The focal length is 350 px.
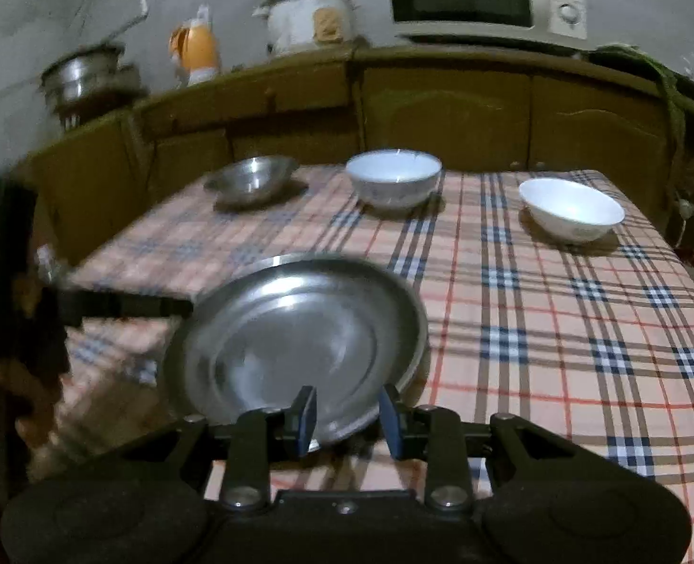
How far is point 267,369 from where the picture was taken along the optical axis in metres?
0.257

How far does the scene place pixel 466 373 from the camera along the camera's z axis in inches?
9.48

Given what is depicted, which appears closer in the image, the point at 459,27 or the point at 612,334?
the point at 612,334

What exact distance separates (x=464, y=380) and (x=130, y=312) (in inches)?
8.93

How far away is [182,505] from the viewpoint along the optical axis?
0.046m

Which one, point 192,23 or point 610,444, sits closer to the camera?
point 610,444

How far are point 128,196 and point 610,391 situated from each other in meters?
1.326

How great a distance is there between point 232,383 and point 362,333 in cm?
10.6

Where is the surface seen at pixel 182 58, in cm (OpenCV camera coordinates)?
(-50.1, -70.6, 85.2)

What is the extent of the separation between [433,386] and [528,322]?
0.362ft

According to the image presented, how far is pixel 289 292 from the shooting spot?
321mm

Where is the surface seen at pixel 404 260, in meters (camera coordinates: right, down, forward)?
(0.062, -0.023, 0.377)

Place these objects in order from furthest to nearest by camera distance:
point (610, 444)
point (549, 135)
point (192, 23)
1. point (192, 23)
2. point (549, 135)
3. point (610, 444)

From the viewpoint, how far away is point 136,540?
0.117ft

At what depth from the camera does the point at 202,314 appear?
0.291 m

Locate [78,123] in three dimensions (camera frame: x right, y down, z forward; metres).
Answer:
(-0.908, -0.567, 0.859)

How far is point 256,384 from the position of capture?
0.245 meters

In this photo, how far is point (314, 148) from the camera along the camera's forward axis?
0.832 m

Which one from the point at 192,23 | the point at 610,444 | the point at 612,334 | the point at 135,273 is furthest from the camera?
the point at 192,23

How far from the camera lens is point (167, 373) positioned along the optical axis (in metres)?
0.230

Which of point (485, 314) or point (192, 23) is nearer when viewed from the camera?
point (485, 314)

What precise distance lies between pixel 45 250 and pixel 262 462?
1.365m

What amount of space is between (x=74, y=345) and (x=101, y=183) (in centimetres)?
93.4
